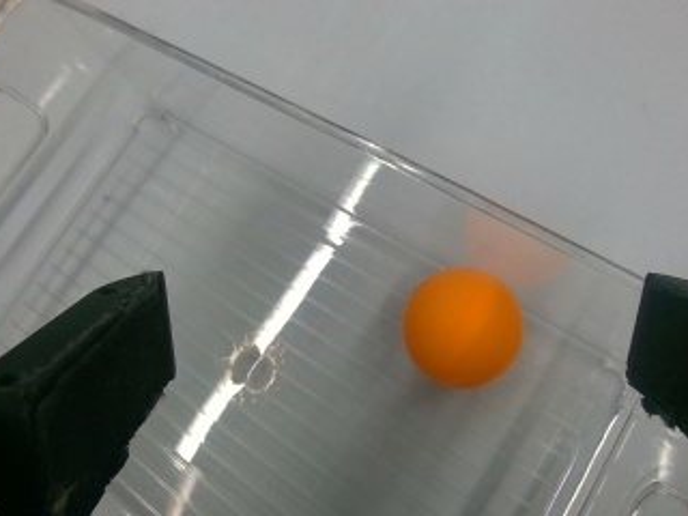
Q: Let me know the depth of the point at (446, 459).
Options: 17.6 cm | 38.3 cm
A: 17.6 cm
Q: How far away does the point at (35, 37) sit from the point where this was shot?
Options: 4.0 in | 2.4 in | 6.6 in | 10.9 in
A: 10.9 in
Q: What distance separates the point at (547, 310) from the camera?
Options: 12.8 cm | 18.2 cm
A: 18.2 cm
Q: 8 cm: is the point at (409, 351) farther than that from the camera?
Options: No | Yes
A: Yes
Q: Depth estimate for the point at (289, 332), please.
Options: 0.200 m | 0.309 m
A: 0.200 m
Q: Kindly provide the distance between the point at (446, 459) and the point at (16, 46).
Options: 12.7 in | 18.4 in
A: 12.7 in
